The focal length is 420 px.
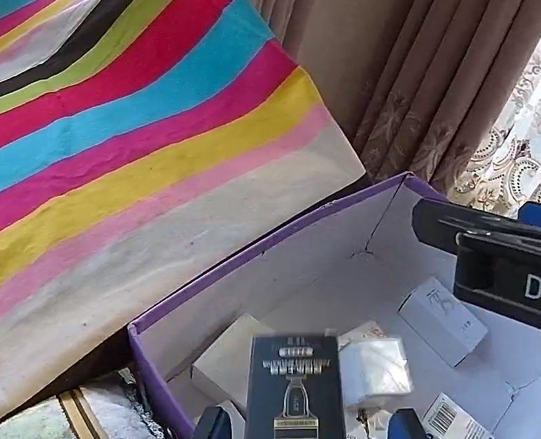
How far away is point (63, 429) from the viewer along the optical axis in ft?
0.53

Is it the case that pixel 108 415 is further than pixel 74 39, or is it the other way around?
pixel 74 39

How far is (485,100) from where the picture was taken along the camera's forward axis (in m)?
0.84

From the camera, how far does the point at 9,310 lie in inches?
8.64

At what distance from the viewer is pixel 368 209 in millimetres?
385

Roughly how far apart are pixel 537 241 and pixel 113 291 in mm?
226

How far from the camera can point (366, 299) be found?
16.23 inches

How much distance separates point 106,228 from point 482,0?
0.84 meters

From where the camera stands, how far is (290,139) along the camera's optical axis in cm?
39.8

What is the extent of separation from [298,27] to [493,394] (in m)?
0.67

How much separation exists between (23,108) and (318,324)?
1.216 ft

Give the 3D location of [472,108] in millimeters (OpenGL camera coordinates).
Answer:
(448, 274, -873)

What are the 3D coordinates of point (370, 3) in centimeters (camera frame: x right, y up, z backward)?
(20.2, 48.7, -83.1)

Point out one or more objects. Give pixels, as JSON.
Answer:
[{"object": "black DORMI box", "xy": [297, 436]}]

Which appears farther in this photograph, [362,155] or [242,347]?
[362,155]

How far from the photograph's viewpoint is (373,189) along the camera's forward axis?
0.36m

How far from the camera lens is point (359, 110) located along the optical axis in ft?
3.63

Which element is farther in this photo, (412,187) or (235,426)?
(412,187)
